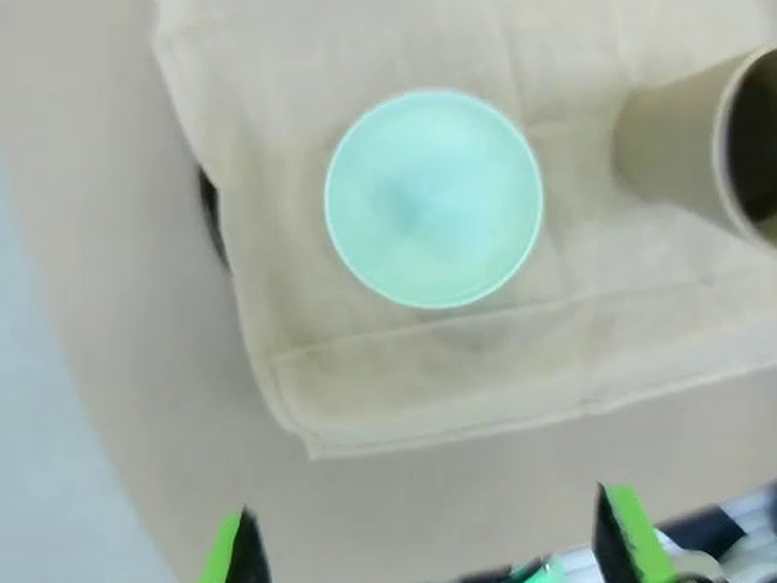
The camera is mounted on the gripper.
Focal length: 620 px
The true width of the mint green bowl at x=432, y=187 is 12 centimetres.
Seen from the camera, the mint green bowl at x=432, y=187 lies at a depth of 35 centimetres.
